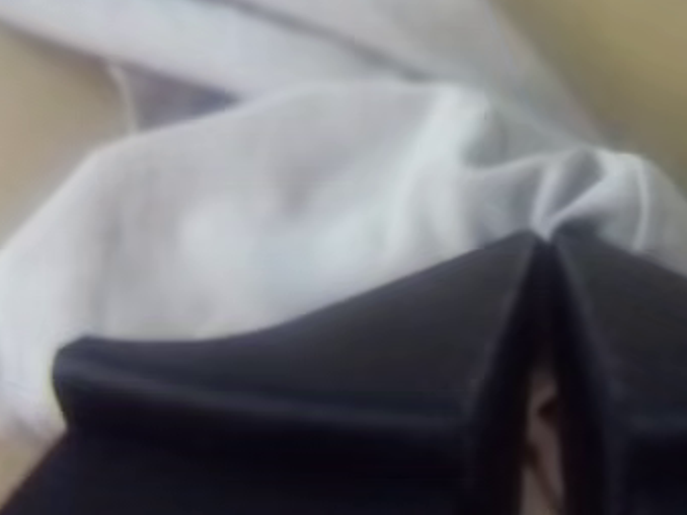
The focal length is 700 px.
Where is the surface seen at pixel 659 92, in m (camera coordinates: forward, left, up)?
(0.278, -0.139, 0.071)

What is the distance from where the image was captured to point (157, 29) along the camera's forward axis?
216mm

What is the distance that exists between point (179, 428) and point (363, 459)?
0.041 feet

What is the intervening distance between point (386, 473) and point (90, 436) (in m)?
0.022

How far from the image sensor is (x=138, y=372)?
1.86 inches

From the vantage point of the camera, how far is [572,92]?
271 mm

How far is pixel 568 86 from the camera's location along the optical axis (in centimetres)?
27.2

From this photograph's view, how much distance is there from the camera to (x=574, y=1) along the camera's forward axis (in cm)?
29.0

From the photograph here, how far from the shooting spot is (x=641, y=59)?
0.930ft

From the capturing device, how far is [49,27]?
0.229 metres

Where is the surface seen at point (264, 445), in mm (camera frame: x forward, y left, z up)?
(45, 6, -12)

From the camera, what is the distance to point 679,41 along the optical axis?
292mm

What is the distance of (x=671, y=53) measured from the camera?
288 millimetres

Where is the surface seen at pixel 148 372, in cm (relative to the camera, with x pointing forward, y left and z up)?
(4.7, 1.4, -0.8)
